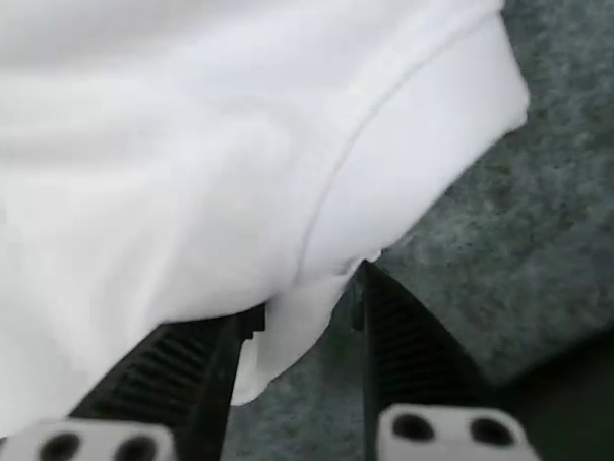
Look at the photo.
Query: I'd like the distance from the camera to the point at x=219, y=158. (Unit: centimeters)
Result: 11.5
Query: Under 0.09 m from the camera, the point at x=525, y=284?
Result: no
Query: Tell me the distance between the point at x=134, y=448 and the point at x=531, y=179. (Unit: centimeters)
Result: 11.0
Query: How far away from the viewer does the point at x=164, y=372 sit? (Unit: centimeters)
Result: 9.1
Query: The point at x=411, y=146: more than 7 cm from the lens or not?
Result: yes
